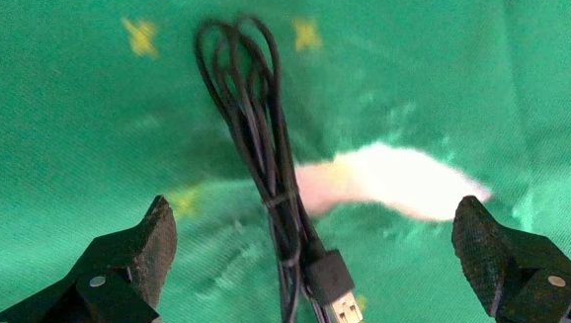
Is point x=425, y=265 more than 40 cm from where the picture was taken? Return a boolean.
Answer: false
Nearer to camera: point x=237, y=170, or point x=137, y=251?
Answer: point x=137, y=251
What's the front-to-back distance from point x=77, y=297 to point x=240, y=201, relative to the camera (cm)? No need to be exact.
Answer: 8 cm
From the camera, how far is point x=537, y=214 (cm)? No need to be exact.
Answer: 21 cm
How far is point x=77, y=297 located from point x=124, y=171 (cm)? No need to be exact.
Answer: 8 cm
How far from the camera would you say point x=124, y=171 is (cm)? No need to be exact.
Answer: 18 cm
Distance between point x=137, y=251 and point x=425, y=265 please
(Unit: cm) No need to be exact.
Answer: 14 cm
